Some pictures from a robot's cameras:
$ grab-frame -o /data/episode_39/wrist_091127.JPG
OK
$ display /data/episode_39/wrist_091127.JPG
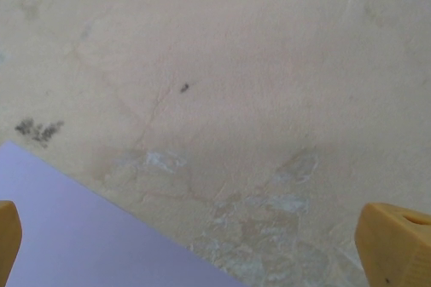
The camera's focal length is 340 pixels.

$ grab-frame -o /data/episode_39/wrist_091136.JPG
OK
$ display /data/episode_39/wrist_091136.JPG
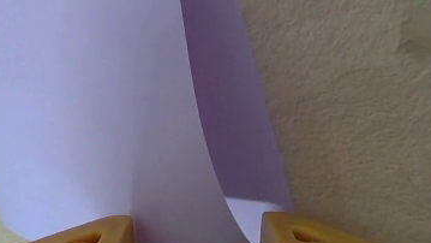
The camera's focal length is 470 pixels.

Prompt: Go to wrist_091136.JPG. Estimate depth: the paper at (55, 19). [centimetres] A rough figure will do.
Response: 10

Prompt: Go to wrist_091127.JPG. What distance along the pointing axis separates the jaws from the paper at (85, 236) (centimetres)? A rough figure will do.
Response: 5

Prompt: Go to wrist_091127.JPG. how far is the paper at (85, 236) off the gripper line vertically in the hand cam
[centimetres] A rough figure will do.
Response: down: 7

